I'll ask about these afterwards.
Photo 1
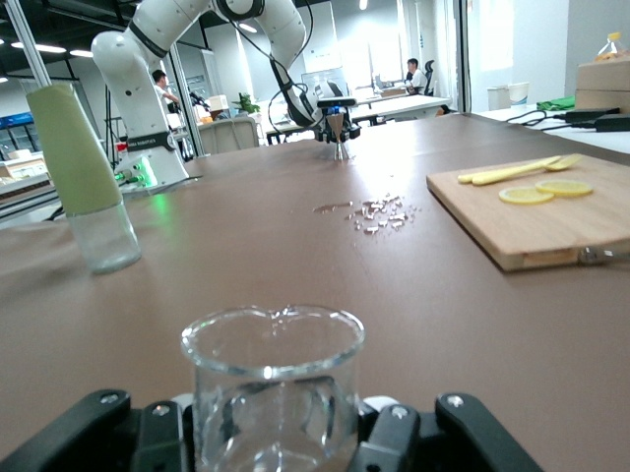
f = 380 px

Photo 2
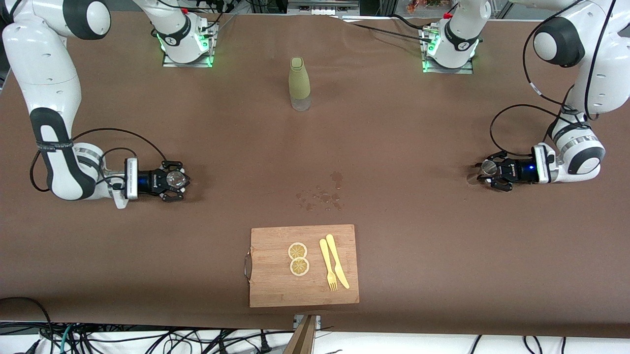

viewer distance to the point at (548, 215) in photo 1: 15.1 inches.
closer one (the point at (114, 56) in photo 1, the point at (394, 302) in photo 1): The point at (394, 302) in photo 1.
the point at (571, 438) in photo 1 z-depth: 7.0 inches.
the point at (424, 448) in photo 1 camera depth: 3.9 inches.
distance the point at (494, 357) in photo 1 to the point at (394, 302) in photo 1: 3.7 inches.
